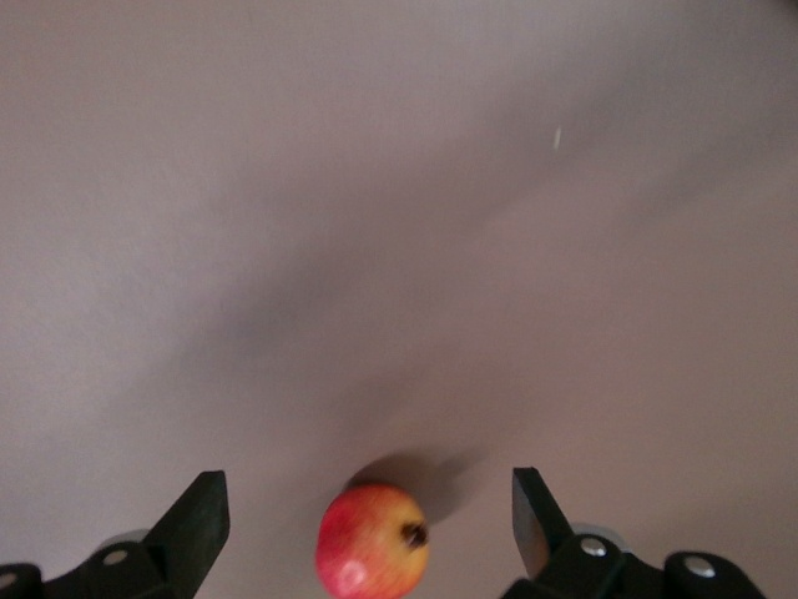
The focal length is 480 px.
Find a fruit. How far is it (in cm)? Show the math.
Position in the image: (372, 552)
Opposite edges: (318, 540), (427, 540)
Span in the image = 427 - 318 = 109 px
Actual span ≈ 7.3 cm
Depth = focal length · actual span / span in the image = 480 · 7.3 / 109 = 32.1 cm
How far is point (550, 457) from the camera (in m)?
0.347
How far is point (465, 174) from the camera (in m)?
0.268
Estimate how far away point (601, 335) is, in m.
0.307
